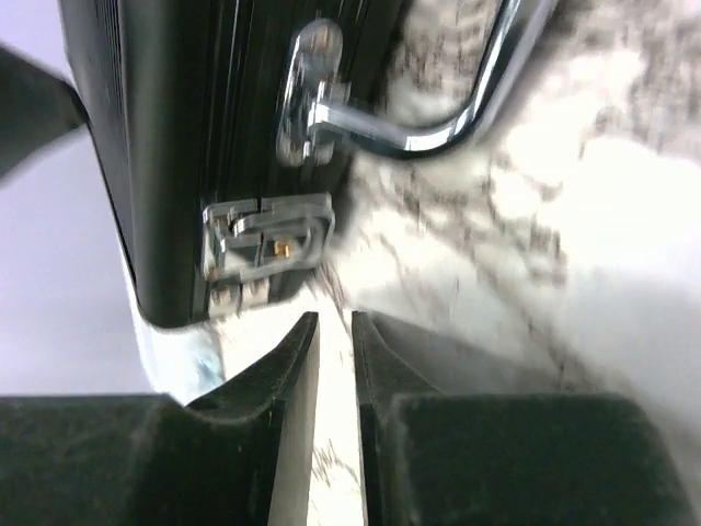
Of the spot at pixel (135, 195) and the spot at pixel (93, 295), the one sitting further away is the spot at pixel (93, 295).
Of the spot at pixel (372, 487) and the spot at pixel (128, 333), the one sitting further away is the spot at pixel (128, 333).
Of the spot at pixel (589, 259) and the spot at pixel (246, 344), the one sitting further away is the spot at pixel (246, 344).
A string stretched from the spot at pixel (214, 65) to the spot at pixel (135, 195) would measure 0.04 m.
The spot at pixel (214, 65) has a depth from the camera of 0.09 m.
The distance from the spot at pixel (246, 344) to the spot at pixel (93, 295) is 0.38 m.
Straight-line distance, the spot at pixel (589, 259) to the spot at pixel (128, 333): 0.65 m.
